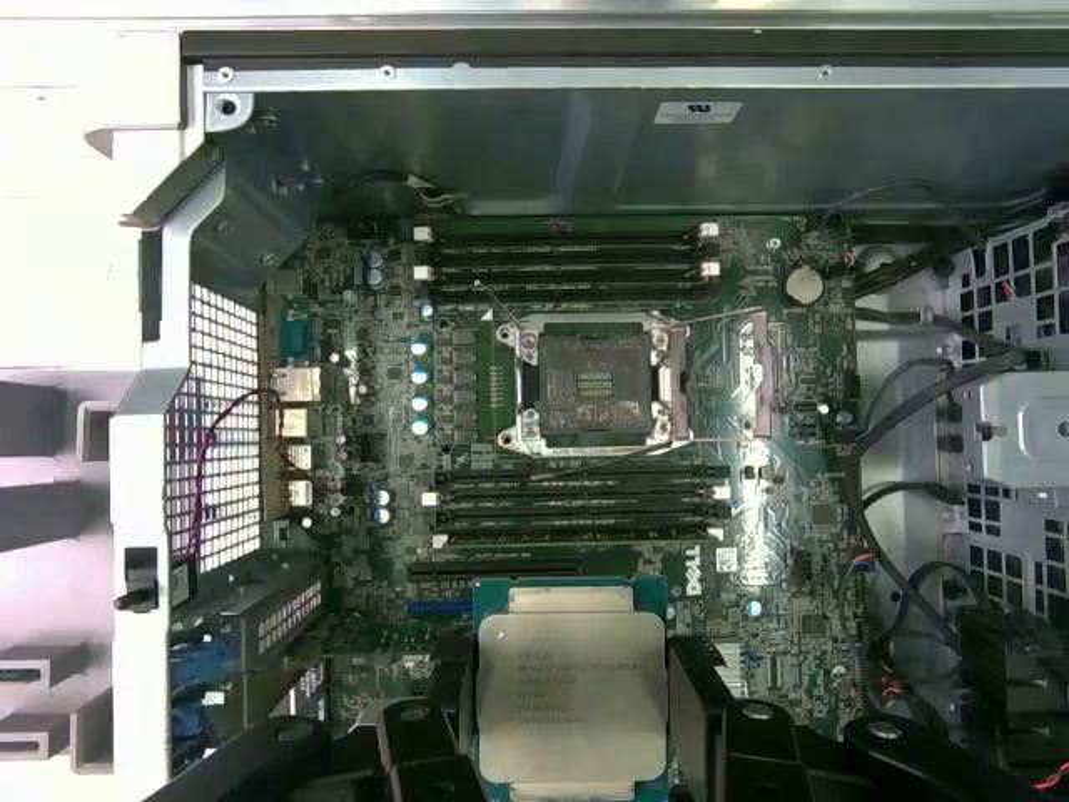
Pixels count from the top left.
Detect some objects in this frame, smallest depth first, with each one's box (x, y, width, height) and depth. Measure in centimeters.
1. black cable: [855, 351, 171, 105]; 28.6 cm
2. black cable: [332, 169, 127, 42]; 32.6 cm
3. black cable: [875, 561, 114, 81]; 34.3 cm
4. black RAM slot: [406, 558, 175, 25]; 34.4 cm
5. green computer motherboard: [267, 217, 593, 518]; 34.5 cm
6. black cable: [844, 480, 116, 172]; 34.9 cm
7. black RAM slot: [438, 496, 277, 25]; 34.9 cm
8. metal CPU socket: [496, 312, 194, 144]; 35.1 cm
9. black RAM slot: [434, 262, 266, 25]; 35.2 cm
10. black RAM slot: [431, 282, 284, 24]; 35.3 cm
11. black cable: [864, 481, 101, 29]; 36.2 cm
12. black cable: [855, 306, 162, 48]; 36.2 cm

